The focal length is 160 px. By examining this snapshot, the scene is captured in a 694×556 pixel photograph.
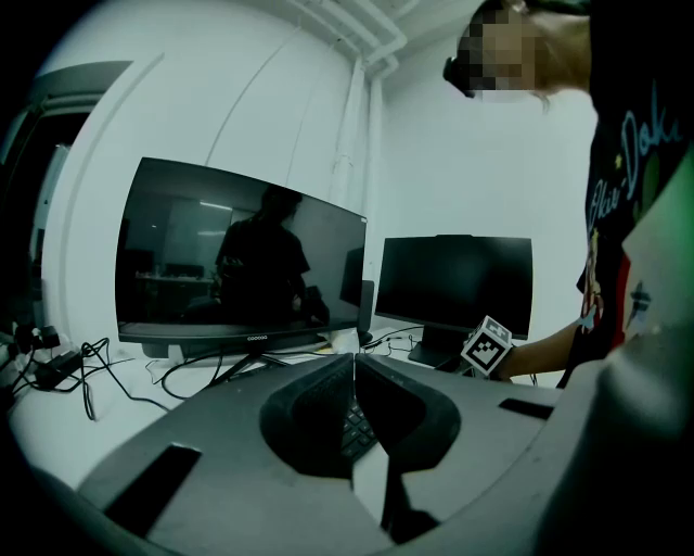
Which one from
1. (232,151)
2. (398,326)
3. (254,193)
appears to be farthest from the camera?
(398,326)

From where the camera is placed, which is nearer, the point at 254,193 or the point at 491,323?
the point at 491,323

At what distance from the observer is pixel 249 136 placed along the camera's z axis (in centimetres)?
45.0

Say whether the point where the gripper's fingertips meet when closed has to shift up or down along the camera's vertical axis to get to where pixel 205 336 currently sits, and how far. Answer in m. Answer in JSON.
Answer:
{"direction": "down", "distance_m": 0.069}

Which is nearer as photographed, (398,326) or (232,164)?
(232,164)

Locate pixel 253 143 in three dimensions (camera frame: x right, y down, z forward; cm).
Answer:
(-36.2, -49.9, 46.5)

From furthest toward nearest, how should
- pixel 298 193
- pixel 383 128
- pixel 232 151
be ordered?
1. pixel 383 128
2. pixel 232 151
3. pixel 298 193

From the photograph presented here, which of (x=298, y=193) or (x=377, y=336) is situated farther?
(x=377, y=336)

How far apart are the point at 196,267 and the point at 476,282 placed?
736mm

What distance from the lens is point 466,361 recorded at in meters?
0.260

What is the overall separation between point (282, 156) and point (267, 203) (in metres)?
0.401

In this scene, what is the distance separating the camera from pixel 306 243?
0.397m

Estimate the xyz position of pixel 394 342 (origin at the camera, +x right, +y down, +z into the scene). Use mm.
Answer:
(193, 288, 662)

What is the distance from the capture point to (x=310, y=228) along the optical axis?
401mm

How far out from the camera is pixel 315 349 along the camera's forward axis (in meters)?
0.523

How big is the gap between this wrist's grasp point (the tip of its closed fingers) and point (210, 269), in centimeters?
32.7

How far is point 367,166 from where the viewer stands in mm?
825

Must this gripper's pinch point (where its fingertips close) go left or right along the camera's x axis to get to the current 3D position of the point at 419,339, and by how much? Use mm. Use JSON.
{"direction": "right", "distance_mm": 315}

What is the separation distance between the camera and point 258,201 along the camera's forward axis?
31.4 centimetres

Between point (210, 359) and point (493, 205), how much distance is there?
127.7 centimetres

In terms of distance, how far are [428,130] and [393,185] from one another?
0.499m

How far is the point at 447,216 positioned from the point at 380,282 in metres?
0.571

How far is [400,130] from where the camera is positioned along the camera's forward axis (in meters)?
1.010

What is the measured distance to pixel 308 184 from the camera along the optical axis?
64.3 cm

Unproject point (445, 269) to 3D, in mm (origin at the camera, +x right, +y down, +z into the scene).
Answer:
(331, -21, 519)

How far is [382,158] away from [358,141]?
1.031ft

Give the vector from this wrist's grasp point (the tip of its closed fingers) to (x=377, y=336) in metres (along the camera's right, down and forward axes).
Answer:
(0.126, 0.229, 0.625)
